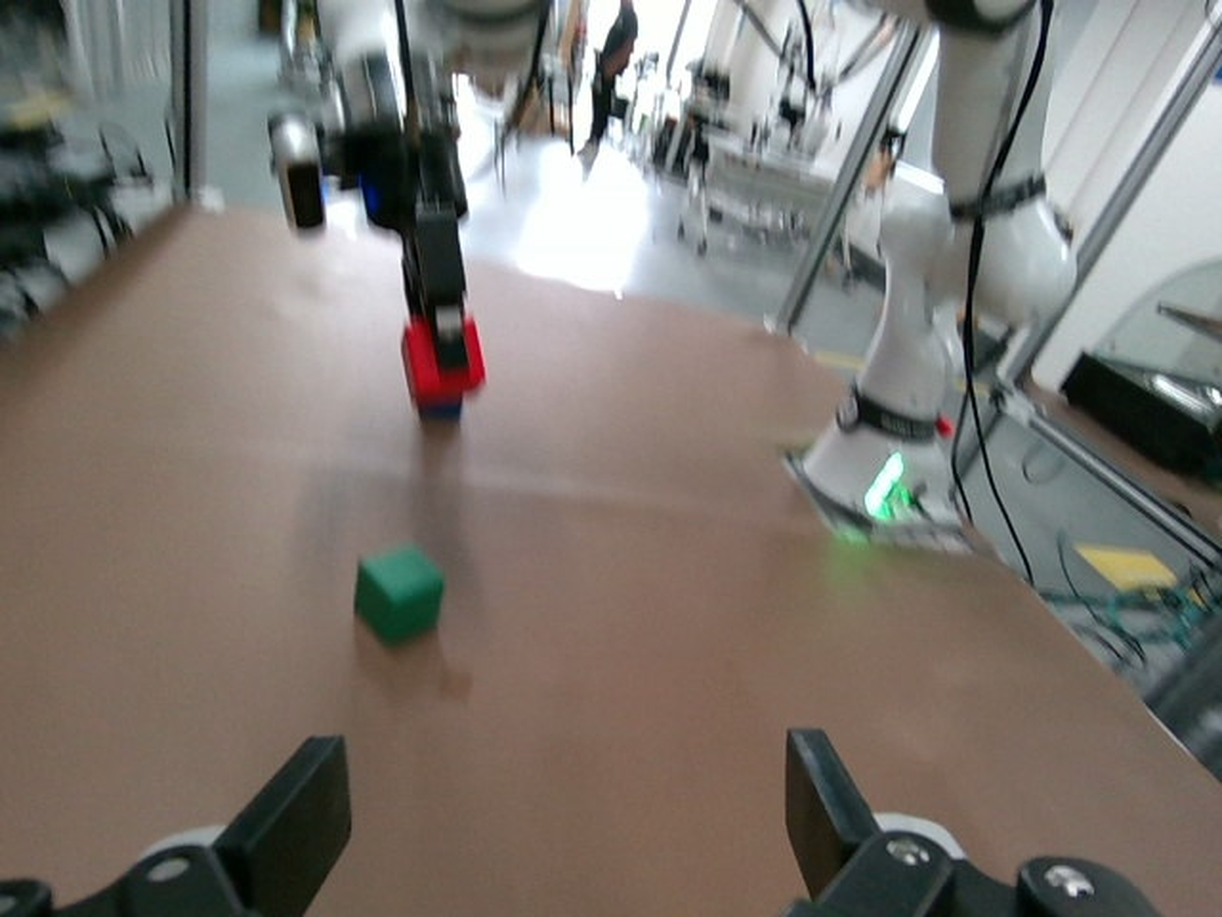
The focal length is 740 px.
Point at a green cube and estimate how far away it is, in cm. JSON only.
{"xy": [398, 595], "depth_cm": 56.3}
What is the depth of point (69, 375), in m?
0.770
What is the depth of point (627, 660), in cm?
65.3
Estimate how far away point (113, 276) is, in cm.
99.0
